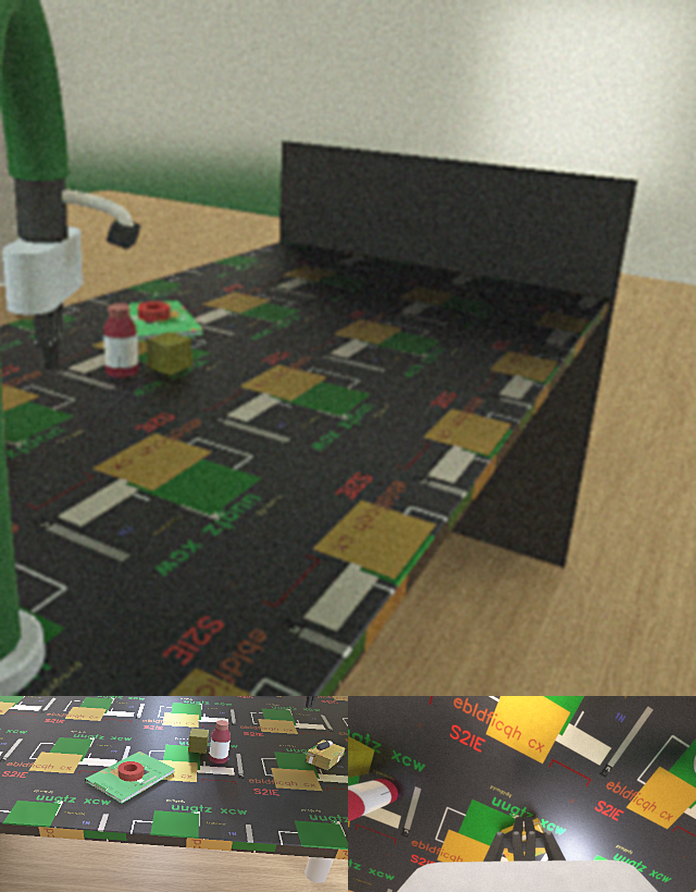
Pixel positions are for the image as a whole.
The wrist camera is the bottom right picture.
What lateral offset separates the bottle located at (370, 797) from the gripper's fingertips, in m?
left by 0.239 m

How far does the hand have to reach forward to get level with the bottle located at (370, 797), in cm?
about 6.2 cm

